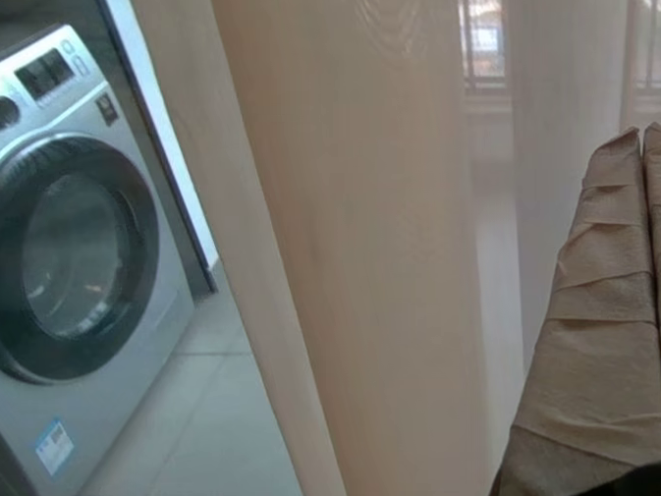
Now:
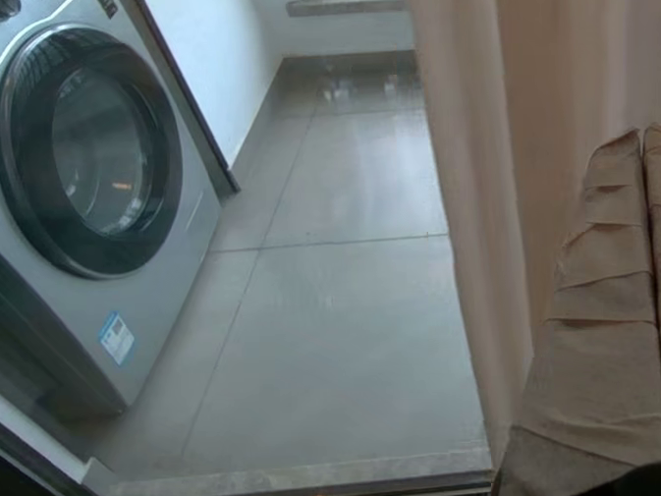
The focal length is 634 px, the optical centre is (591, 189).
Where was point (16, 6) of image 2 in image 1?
[14, 118]
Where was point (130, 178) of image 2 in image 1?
[102, 280]
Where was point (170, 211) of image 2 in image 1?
[135, 315]
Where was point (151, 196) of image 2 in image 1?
[119, 300]
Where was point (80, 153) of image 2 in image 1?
[56, 254]
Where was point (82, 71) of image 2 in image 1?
[71, 176]
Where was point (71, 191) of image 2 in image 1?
[37, 291]
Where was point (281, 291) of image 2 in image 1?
[237, 401]
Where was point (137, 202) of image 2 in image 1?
[103, 306]
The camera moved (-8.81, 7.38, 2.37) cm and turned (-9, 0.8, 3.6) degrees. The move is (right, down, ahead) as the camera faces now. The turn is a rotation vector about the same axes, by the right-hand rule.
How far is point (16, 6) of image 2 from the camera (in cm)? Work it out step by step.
In image 1: (14, 118)
Lens distortion: too large to triangulate
Estimated depth ≈ 103.5 cm
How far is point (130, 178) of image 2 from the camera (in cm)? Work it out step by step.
In image 1: (102, 280)
Lens distortion: too large to triangulate
Estimated depth ≈ 130.1 cm
